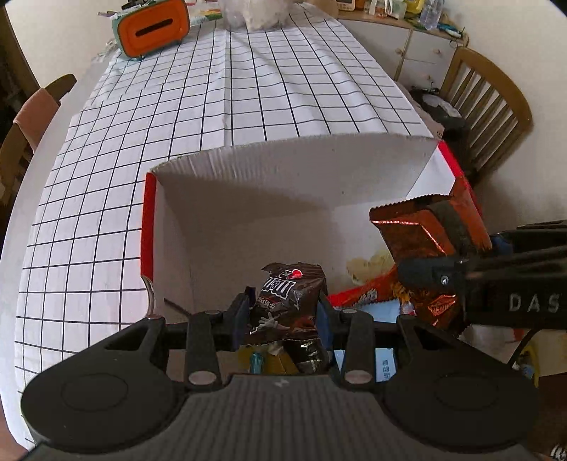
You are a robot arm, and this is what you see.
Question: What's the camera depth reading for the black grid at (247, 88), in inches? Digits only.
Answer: 16.4

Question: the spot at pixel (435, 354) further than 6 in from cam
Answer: No

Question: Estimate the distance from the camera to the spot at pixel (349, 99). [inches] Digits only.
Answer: 16.0

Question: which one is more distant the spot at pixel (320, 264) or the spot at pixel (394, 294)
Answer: spot at pixel (320, 264)

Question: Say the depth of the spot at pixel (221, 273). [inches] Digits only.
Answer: 10.5

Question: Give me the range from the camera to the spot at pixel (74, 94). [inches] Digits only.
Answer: 18.2

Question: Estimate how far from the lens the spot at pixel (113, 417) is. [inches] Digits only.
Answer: 1.6

